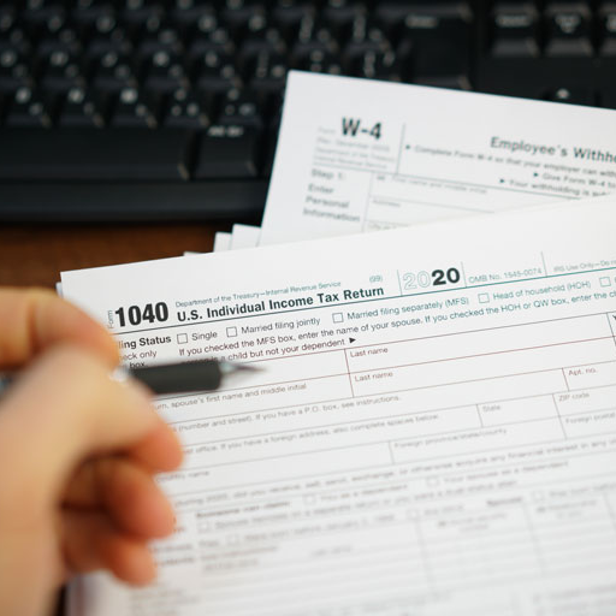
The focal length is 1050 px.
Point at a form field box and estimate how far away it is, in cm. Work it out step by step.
Location: (498, 347)
Edges: (351, 356), (609, 339)
Size in pixels = sqrt((609 - 351)**2 + (356 - 339)**2) = 259 px
Real size ~ 7.9 cm
Depth = focal length * real size / size in pixels = 1050 * 7.9 / 259 = 32.0 cm
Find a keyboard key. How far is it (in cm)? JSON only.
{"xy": [34, 155], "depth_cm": 35.7}
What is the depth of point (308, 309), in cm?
32.8
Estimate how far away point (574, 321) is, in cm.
32.2
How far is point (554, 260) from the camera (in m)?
0.329
